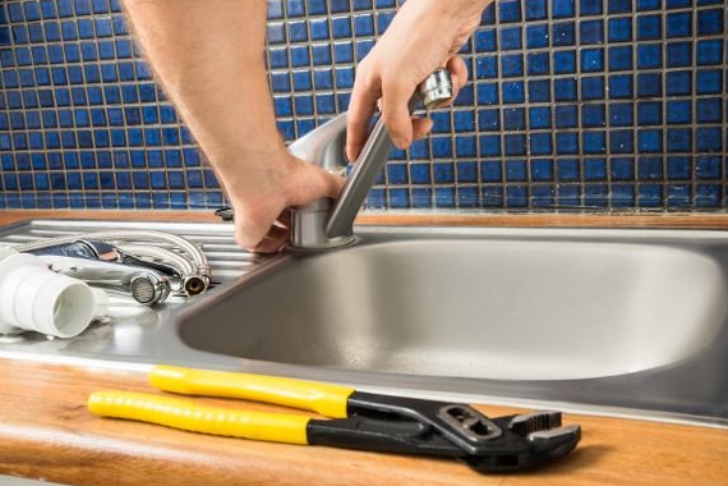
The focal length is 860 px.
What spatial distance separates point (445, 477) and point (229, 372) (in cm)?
20

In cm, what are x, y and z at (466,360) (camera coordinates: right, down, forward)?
(11, 13, 94)

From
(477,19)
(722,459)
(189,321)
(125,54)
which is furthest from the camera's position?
(125,54)

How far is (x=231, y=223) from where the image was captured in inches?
45.6

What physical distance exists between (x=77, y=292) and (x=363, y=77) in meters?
0.37

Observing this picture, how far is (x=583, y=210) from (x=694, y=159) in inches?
5.5

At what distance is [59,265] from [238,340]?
204mm

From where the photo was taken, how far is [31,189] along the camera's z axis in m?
1.41

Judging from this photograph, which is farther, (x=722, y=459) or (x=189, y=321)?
(x=189, y=321)

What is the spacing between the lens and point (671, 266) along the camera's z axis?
0.88m

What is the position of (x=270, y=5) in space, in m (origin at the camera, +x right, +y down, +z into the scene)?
(-0.13, -0.32, 1.17)

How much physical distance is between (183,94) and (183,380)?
32cm

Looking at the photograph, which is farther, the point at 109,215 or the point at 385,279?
the point at 109,215

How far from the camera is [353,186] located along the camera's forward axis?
0.94m

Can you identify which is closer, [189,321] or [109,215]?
[189,321]

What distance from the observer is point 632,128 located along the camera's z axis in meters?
1.01

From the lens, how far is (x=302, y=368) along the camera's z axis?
1.92 ft

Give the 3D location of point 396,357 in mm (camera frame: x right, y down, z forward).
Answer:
(36, 128, 962)

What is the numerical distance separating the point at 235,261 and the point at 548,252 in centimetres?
35

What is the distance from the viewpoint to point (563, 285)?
0.93 m

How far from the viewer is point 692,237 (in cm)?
91

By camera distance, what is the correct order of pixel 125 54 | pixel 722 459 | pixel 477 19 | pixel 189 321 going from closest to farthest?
1. pixel 722 459
2. pixel 189 321
3. pixel 477 19
4. pixel 125 54

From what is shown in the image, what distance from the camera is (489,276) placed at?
3.15ft
